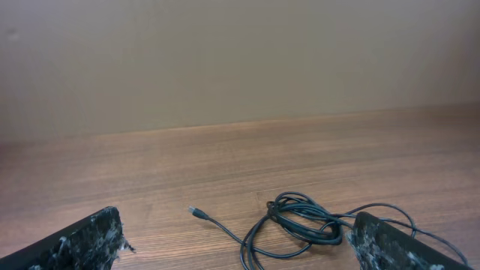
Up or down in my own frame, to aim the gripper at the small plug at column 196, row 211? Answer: Go down.
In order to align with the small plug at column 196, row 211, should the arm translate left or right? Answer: Left, judging by the image.
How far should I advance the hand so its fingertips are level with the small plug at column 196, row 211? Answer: About 174 mm, forward only.
